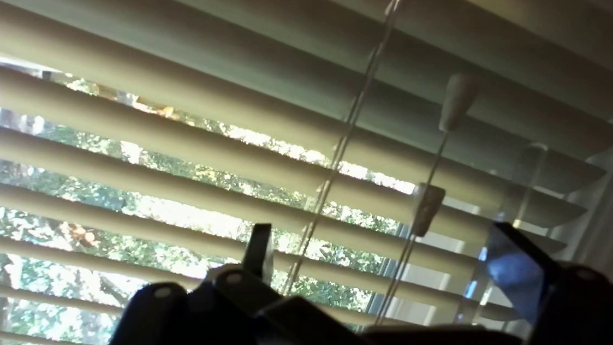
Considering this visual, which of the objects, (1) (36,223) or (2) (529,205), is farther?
(2) (529,205)

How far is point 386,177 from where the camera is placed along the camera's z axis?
18.3 centimetres

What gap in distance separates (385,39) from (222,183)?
0.09 metres

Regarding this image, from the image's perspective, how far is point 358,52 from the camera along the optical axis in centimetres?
16.3

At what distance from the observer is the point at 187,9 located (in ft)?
0.48

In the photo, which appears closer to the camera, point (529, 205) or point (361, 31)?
point (361, 31)

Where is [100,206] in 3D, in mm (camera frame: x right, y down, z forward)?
(-83, 14, 161)

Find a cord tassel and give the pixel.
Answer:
(428,210)

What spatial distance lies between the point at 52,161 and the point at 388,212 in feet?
0.47

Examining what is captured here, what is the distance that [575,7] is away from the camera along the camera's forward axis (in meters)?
0.18

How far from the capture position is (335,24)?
0.16m

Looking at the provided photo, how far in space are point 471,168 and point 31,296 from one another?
19.9 centimetres

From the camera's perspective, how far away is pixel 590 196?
0.20 metres

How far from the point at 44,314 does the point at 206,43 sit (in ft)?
0.43

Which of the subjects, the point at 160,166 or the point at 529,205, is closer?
the point at 160,166

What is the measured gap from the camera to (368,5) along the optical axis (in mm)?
159

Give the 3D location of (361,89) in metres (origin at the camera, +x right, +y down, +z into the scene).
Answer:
(0.023, -0.034, 0.167)

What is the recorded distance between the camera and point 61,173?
15.4cm
